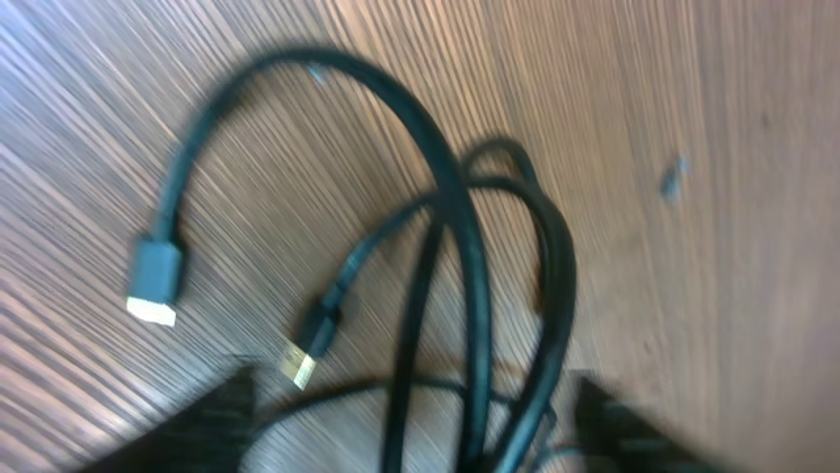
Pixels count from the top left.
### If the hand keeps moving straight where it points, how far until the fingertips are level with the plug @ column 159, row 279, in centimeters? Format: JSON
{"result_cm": 4.5}

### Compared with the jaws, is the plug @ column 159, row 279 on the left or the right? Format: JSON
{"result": "left"}

